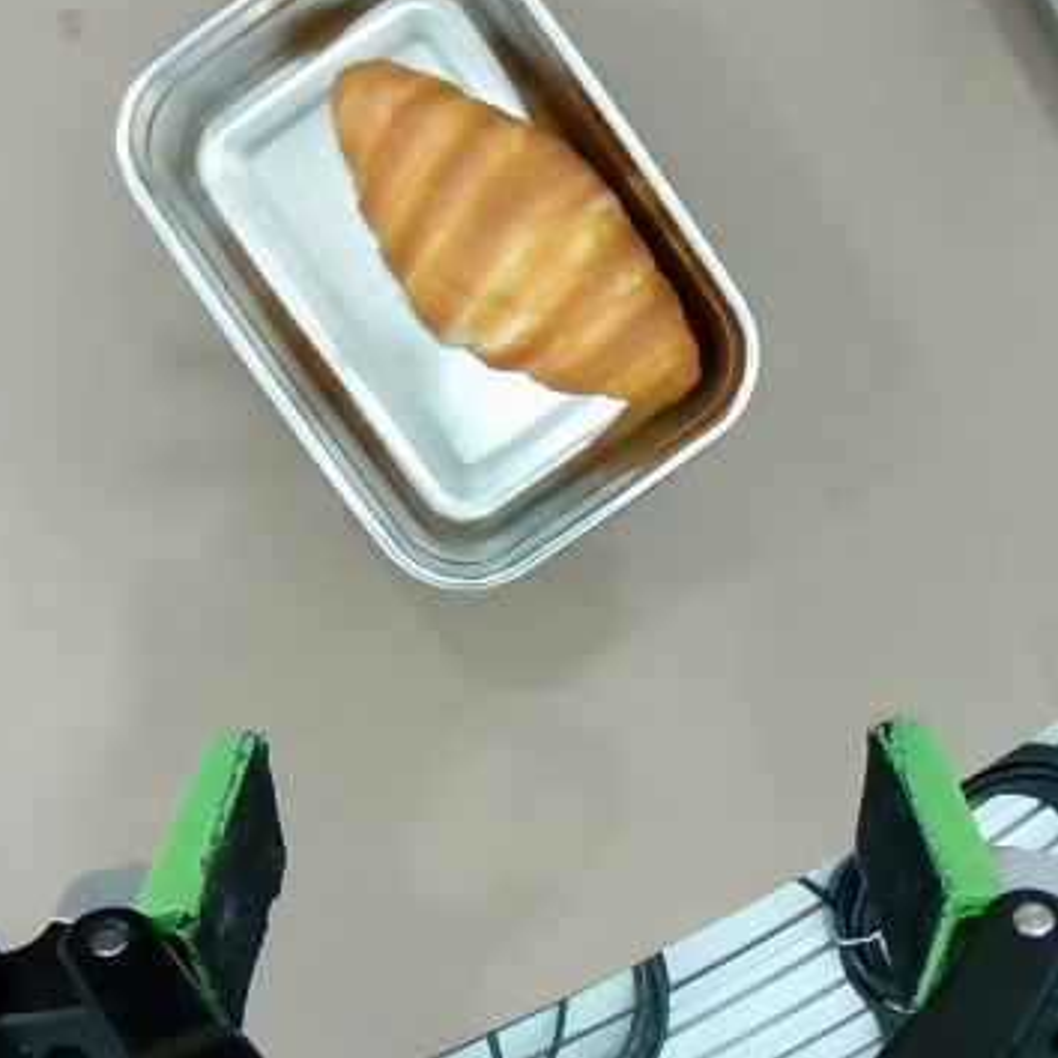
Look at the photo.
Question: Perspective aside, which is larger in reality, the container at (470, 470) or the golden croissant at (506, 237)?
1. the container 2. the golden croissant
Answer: 1. the container

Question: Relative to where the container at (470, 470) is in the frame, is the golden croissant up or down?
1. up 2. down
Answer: 1. up

